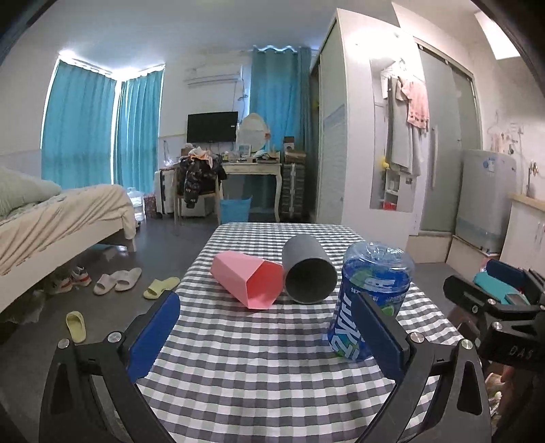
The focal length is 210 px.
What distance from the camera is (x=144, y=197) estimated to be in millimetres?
2564

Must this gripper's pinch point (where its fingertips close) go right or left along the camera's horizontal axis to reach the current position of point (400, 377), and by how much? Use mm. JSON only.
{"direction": "right", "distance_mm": 47}

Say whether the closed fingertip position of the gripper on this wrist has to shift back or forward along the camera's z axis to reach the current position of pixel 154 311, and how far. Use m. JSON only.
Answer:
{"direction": "back", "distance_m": 0.050}

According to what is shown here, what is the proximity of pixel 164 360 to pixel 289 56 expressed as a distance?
132.44 inches

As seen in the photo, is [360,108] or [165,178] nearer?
[360,108]

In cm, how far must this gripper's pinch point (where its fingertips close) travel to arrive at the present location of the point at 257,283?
15.0

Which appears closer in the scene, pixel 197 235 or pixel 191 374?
pixel 191 374

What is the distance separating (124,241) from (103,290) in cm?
61.0

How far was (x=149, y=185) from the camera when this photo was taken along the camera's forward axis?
2950mm

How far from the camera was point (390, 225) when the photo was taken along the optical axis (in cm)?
133.1

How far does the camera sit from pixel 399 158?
1121mm

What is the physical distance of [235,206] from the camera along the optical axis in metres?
2.076

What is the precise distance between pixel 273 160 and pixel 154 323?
248.1 cm

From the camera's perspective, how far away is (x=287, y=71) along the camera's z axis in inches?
89.32

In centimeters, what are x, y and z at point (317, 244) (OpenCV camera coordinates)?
(8.0, 1.7, 30.8)

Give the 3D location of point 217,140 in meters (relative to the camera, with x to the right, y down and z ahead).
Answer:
(-0.638, -1.269, 2.604)

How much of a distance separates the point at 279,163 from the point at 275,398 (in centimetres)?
238.7

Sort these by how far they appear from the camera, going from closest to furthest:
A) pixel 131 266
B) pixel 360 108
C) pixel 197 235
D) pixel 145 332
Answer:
pixel 145 332
pixel 360 108
pixel 131 266
pixel 197 235

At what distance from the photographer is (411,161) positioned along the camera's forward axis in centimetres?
111.7

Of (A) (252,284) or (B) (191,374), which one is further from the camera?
(A) (252,284)

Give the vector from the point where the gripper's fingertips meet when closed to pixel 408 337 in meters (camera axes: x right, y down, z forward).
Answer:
(0.057, 0.006, -0.070)

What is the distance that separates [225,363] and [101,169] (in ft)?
12.115

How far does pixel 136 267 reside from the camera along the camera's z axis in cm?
132.1

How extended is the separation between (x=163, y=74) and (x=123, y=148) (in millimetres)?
1405

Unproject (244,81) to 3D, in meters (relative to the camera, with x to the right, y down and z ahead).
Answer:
(-0.280, -2.117, 2.364)

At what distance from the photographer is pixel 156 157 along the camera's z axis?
2.806 meters

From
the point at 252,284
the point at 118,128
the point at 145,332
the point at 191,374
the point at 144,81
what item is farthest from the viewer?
the point at 118,128
